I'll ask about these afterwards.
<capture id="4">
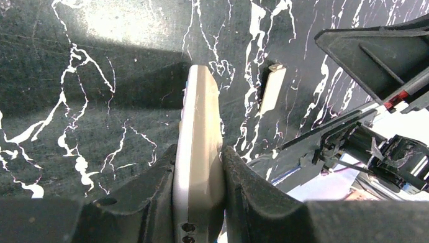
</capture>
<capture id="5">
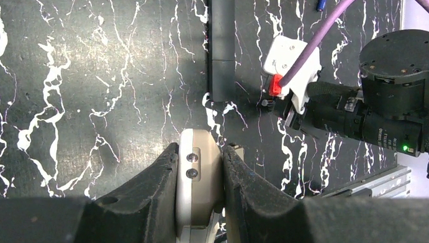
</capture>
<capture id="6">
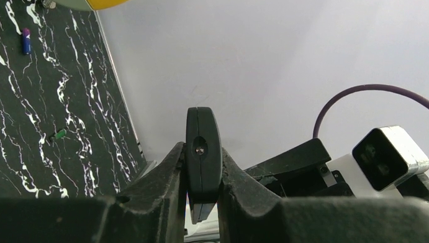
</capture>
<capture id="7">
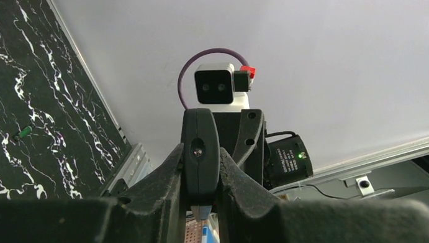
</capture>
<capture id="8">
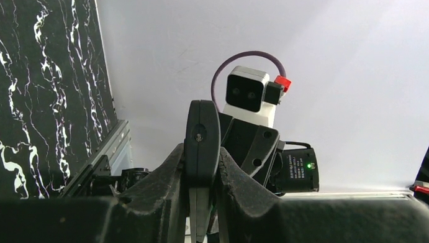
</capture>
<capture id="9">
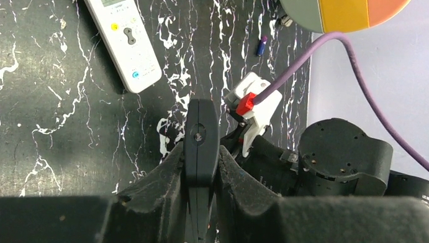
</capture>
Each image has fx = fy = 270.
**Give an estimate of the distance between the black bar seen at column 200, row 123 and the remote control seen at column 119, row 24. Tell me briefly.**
Looks like 21.2 centimetres.

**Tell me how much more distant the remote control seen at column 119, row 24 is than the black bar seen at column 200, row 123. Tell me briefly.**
Just about 16.3 centimetres.

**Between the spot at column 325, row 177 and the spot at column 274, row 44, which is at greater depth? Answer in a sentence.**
The spot at column 274, row 44 is further away.

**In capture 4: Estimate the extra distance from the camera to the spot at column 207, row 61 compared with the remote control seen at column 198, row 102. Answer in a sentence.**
It's 7.5 centimetres farther away.

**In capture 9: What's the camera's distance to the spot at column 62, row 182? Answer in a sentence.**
It's 25.8 centimetres away.

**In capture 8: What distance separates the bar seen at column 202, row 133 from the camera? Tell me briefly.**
10.6 centimetres from the camera.

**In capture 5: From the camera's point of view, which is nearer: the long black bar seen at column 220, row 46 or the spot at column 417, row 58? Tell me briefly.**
Going with the spot at column 417, row 58.

